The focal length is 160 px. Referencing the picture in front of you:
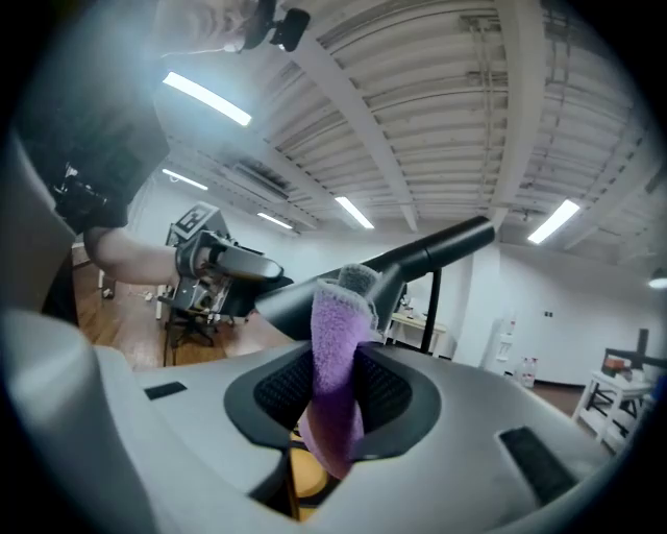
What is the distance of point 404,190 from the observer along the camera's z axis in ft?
7.933

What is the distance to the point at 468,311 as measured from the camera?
7.417 ft

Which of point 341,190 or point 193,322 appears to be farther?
point 341,190

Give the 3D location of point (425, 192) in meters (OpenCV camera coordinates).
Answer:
(1.611, -1.268, 2.424)

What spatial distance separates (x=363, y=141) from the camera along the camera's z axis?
1495 millimetres

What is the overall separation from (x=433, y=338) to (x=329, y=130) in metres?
4.000

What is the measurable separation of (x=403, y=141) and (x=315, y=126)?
1183 millimetres

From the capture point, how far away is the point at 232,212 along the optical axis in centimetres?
454.6

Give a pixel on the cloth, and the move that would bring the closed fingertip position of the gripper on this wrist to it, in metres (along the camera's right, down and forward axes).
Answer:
(337, 360), offset (0.008, 0.005, -0.020)

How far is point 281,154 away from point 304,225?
3.331 metres

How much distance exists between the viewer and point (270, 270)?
17.9cm

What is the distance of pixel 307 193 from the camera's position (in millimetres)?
3141

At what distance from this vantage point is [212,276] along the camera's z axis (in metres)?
0.193

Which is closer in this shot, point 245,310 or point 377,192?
point 245,310

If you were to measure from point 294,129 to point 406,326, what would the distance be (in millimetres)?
4122

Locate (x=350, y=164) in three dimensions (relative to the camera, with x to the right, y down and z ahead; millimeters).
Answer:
(259, -1645, 2336)

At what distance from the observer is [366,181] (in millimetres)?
2697

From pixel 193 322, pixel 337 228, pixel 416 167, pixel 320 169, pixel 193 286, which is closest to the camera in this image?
pixel 193 286

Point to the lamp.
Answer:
(421,253)
